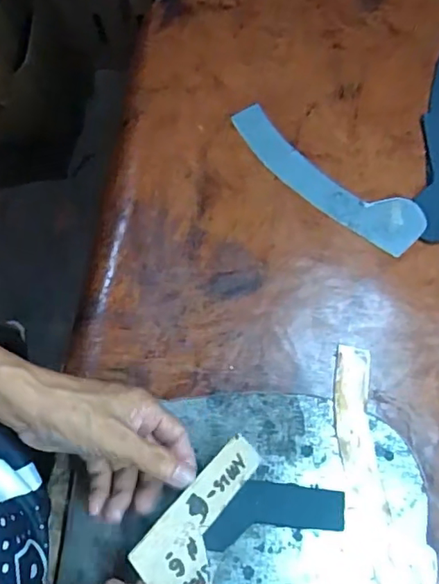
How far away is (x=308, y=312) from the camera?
1.574ft

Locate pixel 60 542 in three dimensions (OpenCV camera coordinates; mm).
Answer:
(-125, 198, 403)

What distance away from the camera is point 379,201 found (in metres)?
0.515

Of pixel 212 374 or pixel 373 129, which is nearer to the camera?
pixel 212 374

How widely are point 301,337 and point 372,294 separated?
0.074 metres

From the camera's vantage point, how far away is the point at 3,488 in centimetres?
36.7

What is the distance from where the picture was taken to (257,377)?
18.02 inches

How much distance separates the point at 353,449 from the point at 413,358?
0.312ft

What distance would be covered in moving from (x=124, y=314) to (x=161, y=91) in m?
0.225

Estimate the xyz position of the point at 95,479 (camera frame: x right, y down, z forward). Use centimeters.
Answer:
(-9.2, 14.0, 38.6)

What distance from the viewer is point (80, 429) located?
34.2cm

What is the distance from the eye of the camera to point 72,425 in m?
0.342

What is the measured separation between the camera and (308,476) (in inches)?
16.99

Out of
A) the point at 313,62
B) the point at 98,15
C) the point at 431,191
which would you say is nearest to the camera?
the point at 431,191

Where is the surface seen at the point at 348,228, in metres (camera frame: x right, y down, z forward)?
(0.115, -0.053, 0.508)

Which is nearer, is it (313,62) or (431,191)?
(431,191)

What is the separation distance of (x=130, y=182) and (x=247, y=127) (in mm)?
121

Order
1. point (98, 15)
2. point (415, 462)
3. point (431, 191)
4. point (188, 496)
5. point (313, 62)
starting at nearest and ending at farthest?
point (188, 496), point (415, 462), point (431, 191), point (313, 62), point (98, 15)

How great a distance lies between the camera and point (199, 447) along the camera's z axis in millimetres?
435

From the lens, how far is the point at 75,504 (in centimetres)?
40.5

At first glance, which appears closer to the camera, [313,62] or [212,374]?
[212,374]

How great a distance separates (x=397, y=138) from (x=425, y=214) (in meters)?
0.080

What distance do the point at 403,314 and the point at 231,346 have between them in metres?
0.152
